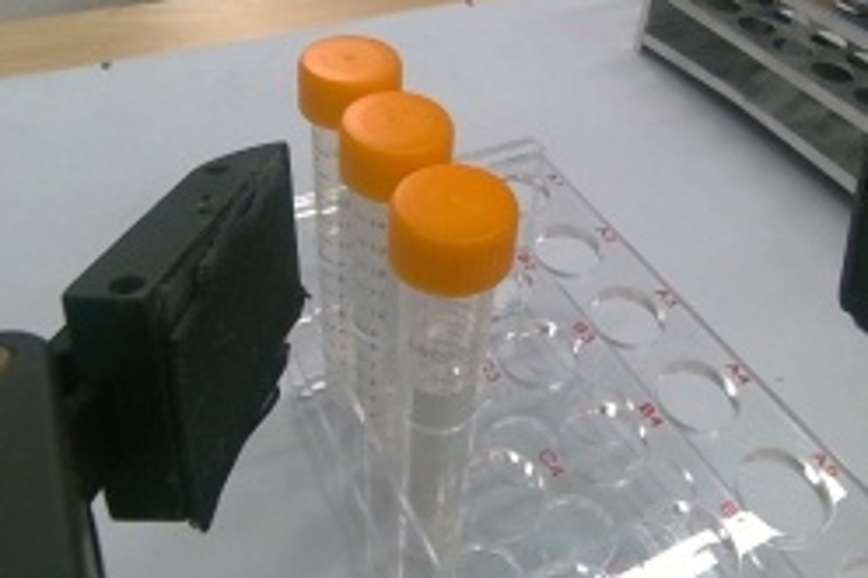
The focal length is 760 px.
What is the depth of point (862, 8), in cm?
31.6
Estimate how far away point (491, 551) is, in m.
0.129
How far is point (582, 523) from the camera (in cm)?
13.5
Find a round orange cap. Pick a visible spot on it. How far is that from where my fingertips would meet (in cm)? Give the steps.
Where the fingertips would meet: at (560, 192), depth ≈ 11.2 cm
Round orange cap: at (397, 124), depth ≈ 13.5 cm
Ahead = object depth - fingertip depth = 13.5 - 11.2 = 2.3 cm
Right of the fingertips ≈ -2.7 cm
Down from the fingertips ≈ -1.2 cm
Total distance = √(ahead² + right² + down²) = √(2.3² + (-2.7)² + (-1.2)²) = 3.7 cm
